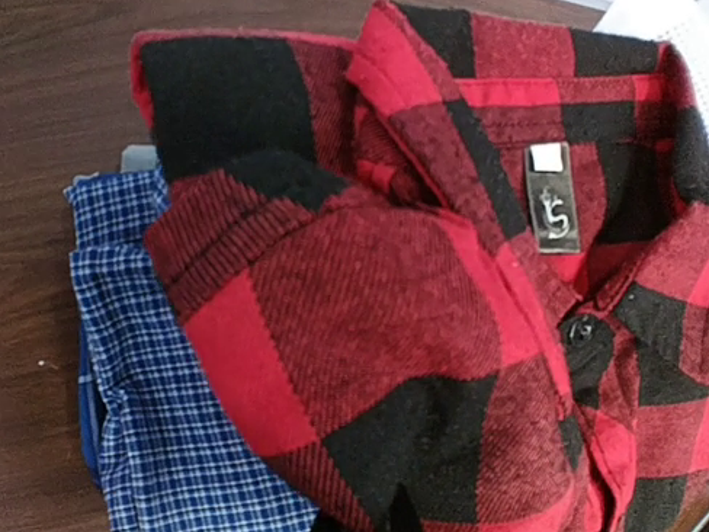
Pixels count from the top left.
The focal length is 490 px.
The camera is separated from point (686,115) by 5.6 in.
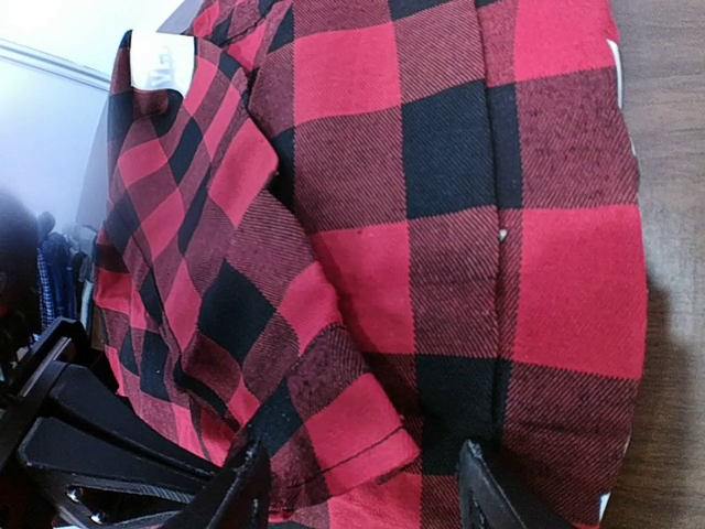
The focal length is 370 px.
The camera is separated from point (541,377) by 3.1 in.
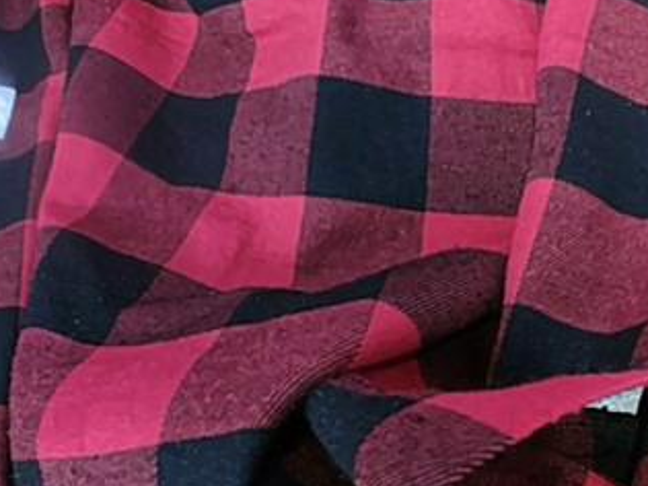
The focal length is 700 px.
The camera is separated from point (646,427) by 7.1 in.
